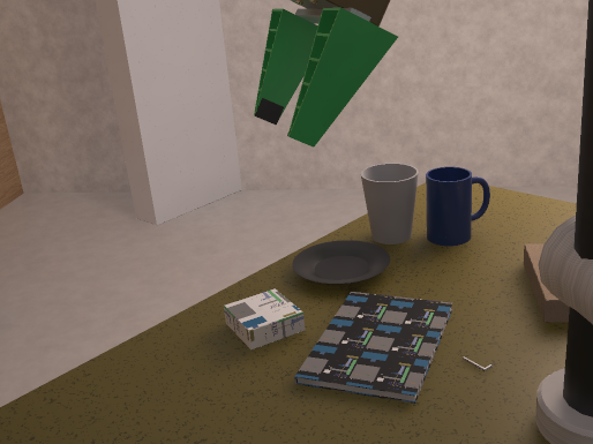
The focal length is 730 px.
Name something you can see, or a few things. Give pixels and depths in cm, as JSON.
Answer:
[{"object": "book", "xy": [377, 346], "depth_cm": 84.3}, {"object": "mug", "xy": [451, 204], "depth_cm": 106.8}, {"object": "cup", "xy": [390, 201], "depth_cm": 108.0}, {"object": "plate", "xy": [340, 262], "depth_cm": 106.7}]

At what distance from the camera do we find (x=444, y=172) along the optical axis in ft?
3.665

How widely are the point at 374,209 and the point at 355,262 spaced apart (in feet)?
0.300

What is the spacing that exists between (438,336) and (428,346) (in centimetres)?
2.5

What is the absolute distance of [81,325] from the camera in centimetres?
269.0

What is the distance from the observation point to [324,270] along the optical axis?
3.435 feet

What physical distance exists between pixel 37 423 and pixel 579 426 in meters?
0.546

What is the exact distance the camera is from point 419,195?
1.294m

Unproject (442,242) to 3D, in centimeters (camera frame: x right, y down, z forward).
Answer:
(21.9, 3.1, 109.6)

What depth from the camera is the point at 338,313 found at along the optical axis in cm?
92.1

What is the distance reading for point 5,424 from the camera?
2.582 ft

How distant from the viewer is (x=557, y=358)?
807mm

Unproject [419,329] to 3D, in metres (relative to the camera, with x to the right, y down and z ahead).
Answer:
(0.147, 0.128, 0.869)

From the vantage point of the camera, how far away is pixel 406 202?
1088 mm
